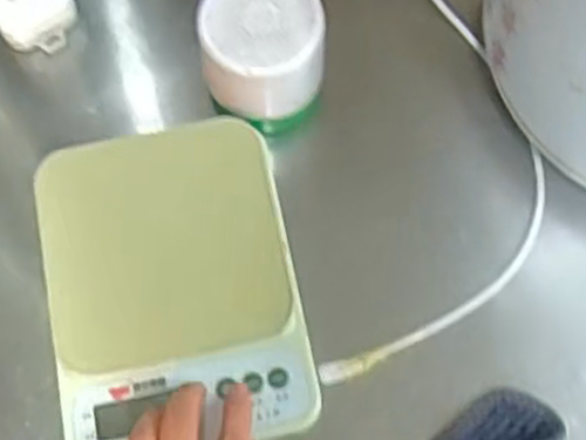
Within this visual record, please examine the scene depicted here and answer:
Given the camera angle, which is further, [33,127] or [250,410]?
[33,127]

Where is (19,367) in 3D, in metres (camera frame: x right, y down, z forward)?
(-0.162, 0.087, 0.522)

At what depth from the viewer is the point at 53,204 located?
0.52 meters

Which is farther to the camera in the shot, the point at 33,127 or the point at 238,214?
the point at 33,127

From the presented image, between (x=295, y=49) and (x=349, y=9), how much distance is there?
0.19 m

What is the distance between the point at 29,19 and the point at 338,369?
0.30 metres

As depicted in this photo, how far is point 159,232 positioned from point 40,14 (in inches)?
7.02

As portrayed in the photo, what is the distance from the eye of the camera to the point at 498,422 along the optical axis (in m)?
0.51

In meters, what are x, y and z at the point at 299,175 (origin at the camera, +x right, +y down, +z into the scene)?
(0.004, -0.033, 0.650)

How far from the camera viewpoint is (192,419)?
45.9cm

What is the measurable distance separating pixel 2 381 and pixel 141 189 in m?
0.14

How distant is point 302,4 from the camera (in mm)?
514

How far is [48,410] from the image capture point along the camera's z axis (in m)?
0.52

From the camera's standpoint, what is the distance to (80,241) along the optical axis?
52.1cm

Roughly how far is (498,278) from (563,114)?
106 millimetres

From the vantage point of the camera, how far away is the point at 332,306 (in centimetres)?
59.9

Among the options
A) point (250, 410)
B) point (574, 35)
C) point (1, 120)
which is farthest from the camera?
point (1, 120)

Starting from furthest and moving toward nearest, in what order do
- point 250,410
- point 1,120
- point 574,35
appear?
point 1,120, point 250,410, point 574,35

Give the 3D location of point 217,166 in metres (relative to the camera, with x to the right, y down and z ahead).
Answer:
(-0.046, -0.032, 0.530)

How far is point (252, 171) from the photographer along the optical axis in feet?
1.74

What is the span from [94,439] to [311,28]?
0.869 ft

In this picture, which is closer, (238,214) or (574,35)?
(574,35)

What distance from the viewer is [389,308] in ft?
1.92
